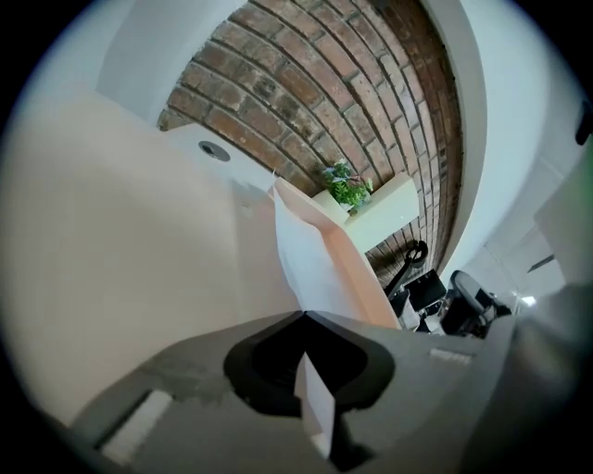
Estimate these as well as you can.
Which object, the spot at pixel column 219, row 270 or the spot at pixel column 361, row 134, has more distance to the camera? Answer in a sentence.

It would be the spot at pixel column 361, row 134.

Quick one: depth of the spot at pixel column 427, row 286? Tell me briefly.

About 1.334 meters.

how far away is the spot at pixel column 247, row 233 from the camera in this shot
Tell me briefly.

0.163 meters or so.

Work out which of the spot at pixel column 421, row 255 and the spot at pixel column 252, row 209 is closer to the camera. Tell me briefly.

The spot at pixel column 252, row 209, I think.

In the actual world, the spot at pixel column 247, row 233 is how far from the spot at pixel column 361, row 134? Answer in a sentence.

My estimate is 0.398 meters.

